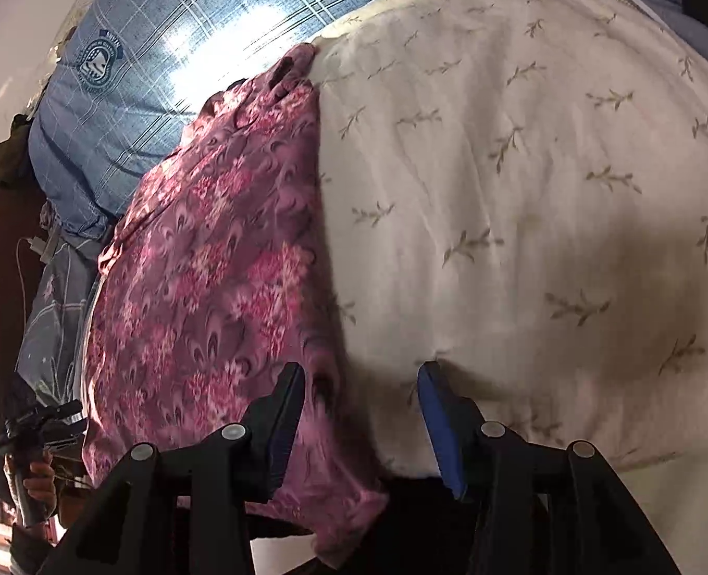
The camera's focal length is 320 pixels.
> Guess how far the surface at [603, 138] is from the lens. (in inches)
about 3.7 in
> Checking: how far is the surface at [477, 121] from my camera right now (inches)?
about 5.0 in
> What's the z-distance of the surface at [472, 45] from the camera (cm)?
about 14.3 cm
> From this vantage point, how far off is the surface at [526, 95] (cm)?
about 11.7 cm
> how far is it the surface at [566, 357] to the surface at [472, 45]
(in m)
about 0.179 m
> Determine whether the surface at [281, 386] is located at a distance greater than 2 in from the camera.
yes
